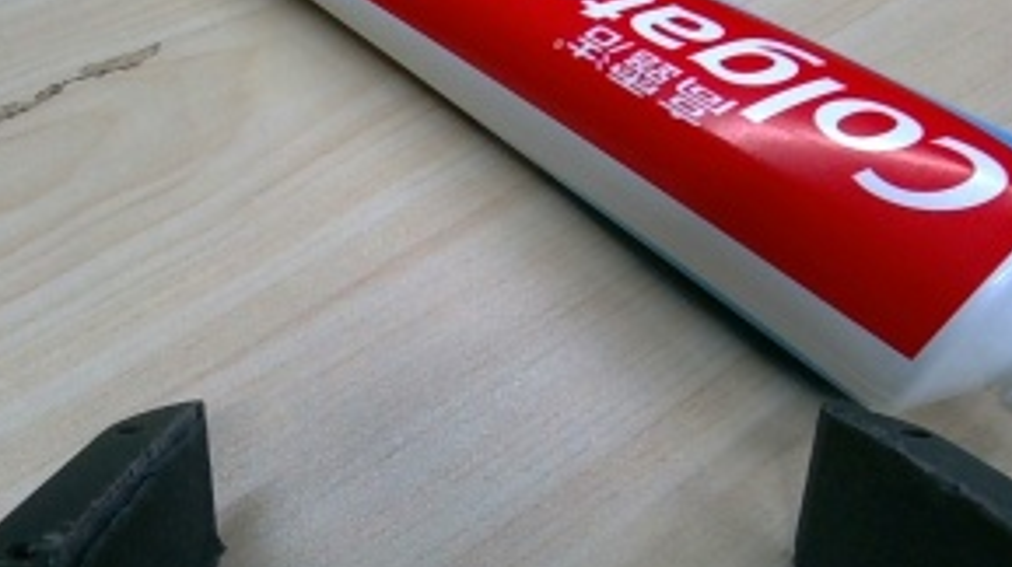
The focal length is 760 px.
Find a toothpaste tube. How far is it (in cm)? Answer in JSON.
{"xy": [877, 222], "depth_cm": 9.2}
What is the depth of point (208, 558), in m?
0.099
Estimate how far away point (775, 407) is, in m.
0.115
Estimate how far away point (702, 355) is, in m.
0.119
